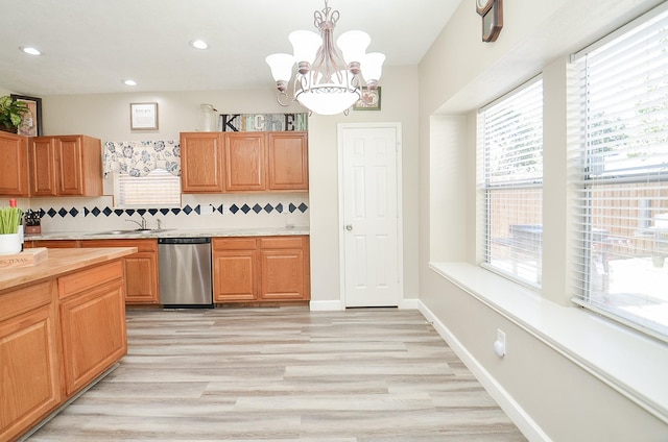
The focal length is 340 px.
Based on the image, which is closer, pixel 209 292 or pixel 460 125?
pixel 460 125

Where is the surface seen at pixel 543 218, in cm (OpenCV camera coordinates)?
(130, -2, 209)

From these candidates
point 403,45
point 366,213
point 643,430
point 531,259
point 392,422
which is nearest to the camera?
point 643,430

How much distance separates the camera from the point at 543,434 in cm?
167

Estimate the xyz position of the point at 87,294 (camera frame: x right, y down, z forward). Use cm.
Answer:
(-165, 49, 225)

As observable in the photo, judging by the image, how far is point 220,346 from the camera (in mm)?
3025

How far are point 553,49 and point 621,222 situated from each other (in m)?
1.00

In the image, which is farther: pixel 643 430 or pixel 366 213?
pixel 366 213

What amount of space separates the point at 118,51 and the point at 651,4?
4055mm

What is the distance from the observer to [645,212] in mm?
1511

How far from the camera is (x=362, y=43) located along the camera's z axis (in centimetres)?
186

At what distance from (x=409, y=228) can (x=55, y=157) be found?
448 centimetres

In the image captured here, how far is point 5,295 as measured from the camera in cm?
166

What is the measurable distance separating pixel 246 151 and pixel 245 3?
1.86 metres

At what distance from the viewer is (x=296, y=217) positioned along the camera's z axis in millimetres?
4570

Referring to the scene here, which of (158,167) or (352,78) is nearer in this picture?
(352,78)

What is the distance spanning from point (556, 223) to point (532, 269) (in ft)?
1.70

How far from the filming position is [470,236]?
333 cm

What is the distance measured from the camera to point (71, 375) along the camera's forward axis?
2.08 metres

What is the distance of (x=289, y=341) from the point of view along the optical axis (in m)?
3.10

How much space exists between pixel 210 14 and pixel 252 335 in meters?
2.85

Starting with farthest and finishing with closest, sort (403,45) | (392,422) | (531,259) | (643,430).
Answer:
(403,45)
(531,259)
(392,422)
(643,430)

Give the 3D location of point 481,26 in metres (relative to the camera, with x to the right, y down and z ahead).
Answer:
(0.97, -1.28, 2.21)
